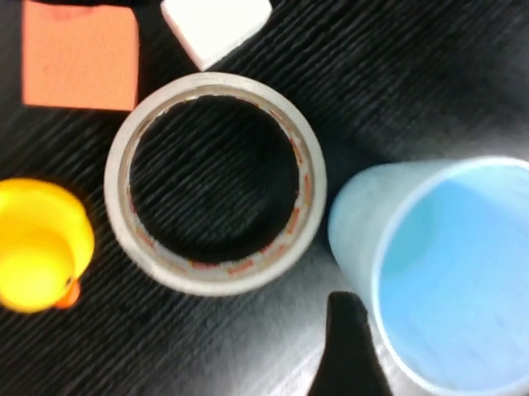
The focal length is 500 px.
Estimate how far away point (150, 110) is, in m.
0.20
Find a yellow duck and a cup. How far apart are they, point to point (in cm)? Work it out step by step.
Yellow duck: at (46, 233), depth ~ 18.7 cm
Cup: at (428, 235), depth ~ 23.4 cm
Difference across the image ~ 15.6 cm
Depth difference = 23.4 - 18.7 = 4.7 cm
Distance = sqrt(difference across the image**2 + depth difference**2) = sqrt(15.6**2 + 4.7**2) = 16.3 cm
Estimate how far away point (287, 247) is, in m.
0.22
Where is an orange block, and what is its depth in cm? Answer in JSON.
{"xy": [79, 49], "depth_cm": 18.8}
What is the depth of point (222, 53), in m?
0.21
